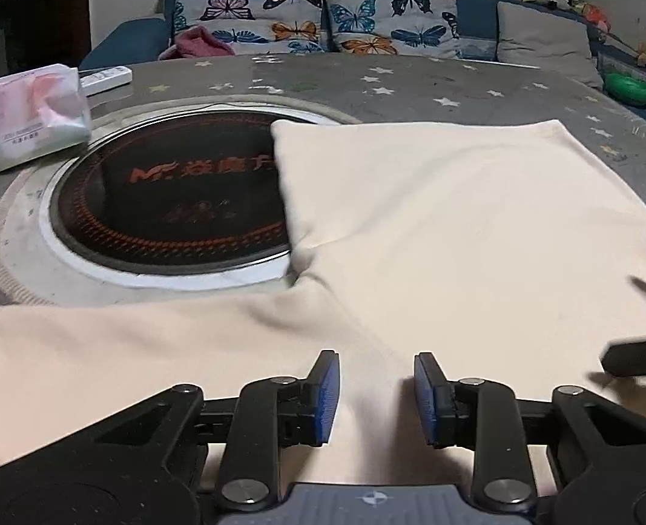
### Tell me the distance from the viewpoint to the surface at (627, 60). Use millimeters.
1820 millimeters

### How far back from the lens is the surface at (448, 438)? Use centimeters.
9.7 centimeters

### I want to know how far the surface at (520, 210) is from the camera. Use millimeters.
277 millimeters

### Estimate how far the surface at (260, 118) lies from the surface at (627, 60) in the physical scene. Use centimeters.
238.3 centimeters

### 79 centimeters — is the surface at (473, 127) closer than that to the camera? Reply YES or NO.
YES

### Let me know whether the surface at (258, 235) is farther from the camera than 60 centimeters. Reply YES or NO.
NO

